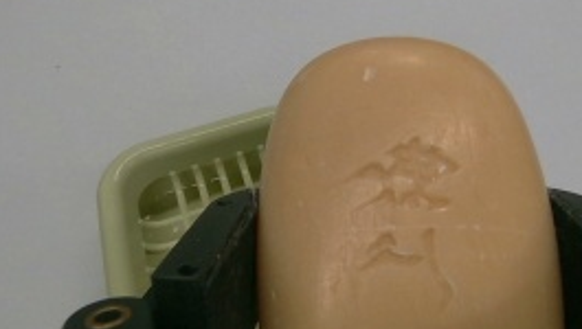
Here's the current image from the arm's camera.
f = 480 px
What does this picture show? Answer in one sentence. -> A dark gripper holds a smooth peach-coloured bar with worn embossed markings, with a pale green slotted dish behind it on a light grey surface.
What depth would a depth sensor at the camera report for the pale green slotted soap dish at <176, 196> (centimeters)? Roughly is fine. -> 19 cm
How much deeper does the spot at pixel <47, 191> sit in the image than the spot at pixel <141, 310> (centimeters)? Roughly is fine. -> 15 cm
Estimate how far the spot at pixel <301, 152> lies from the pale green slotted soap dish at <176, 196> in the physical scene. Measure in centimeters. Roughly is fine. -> 12 cm
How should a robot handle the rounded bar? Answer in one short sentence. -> Hold it by its sides with a gentle, steady grip so it doesn't slip or get dented.
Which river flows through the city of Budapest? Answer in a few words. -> The Danube
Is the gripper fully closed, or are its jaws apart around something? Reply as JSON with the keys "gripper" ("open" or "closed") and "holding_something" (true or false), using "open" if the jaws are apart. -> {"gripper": "open", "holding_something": true}
